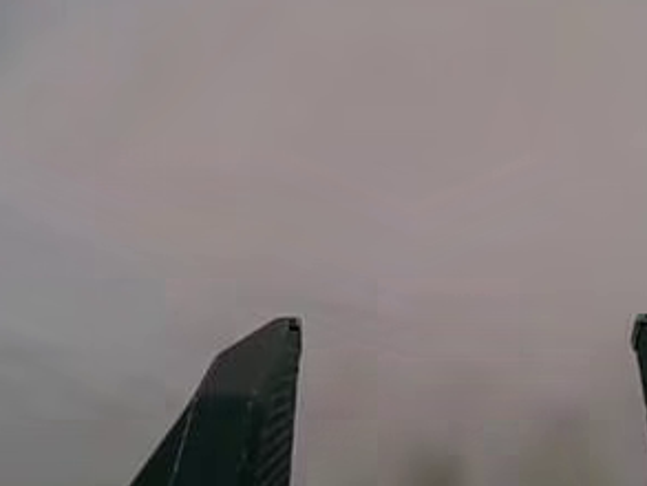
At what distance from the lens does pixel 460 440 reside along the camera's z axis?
192 mm

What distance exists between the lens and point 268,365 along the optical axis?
95 millimetres

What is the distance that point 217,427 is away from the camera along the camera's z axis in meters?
0.08

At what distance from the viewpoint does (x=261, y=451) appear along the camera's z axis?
0.278 ft

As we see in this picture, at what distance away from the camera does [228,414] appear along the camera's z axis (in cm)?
8.5

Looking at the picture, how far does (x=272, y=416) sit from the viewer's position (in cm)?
9.2

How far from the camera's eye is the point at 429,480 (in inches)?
7.66
